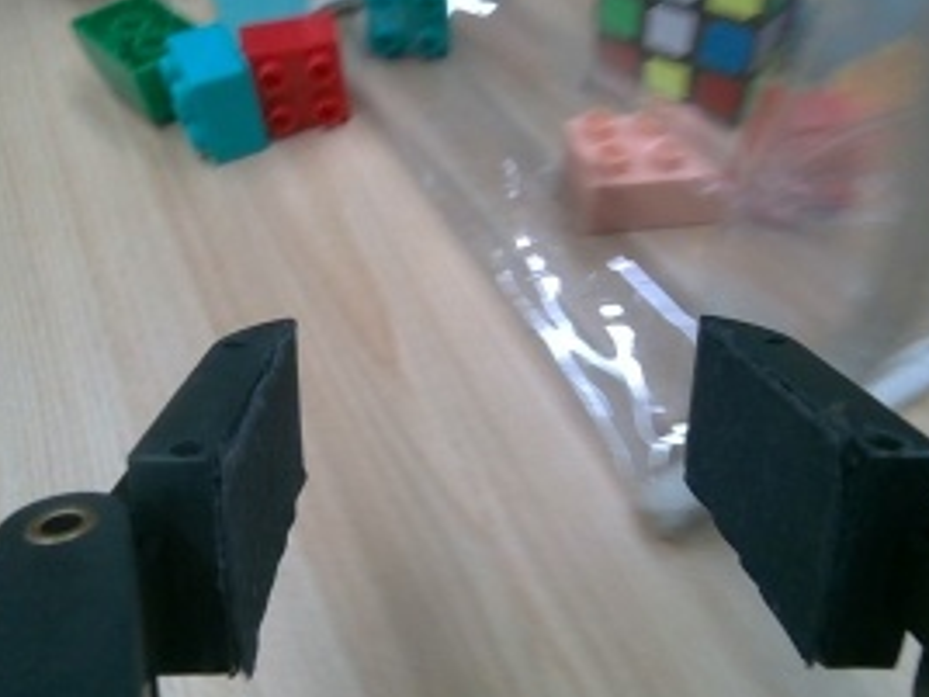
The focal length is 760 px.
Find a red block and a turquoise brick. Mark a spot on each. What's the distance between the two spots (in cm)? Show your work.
Red block: pixel (292, 50), depth: about 23.7 cm
Turquoise brick: pixel (206, 67), depth: about 23.2 cm
Difference across the image: about 2.7 cm
Depth difference = 23.7 - 23.2 = 0.5 cm
Total distance = sqrt(difference across the image^2 + depth difference^2) = sqrt(2.7^2 + 0.5^2) = 2.7 cm
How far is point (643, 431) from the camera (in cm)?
18.5
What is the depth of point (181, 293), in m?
0.218
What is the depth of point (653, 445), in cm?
18.3
